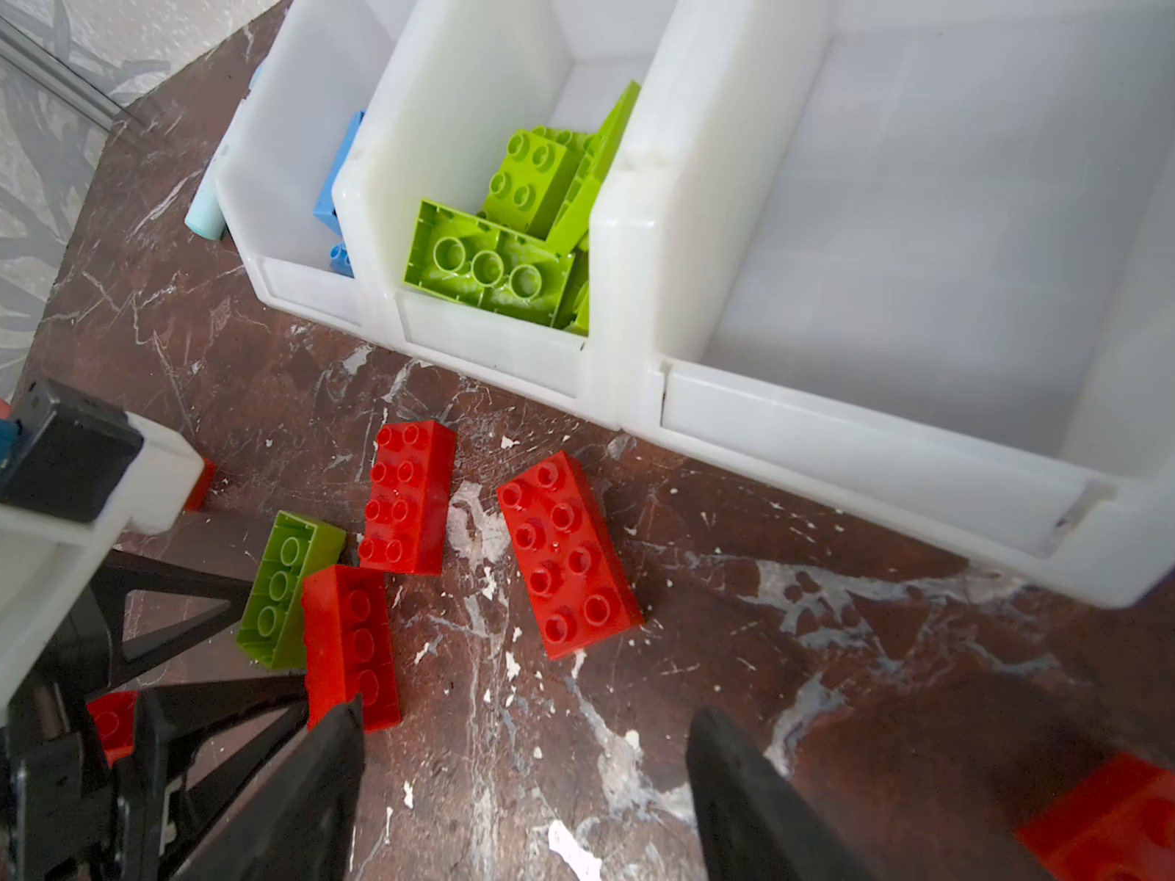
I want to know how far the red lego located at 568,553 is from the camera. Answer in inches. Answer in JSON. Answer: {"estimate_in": 6.8}
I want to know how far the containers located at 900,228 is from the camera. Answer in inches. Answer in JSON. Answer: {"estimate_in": 6.6}
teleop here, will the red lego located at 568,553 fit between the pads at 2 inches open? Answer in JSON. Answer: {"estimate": true}
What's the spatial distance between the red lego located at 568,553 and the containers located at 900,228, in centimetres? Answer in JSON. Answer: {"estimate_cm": 15.2}
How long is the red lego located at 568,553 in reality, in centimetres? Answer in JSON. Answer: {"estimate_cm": 6.3}
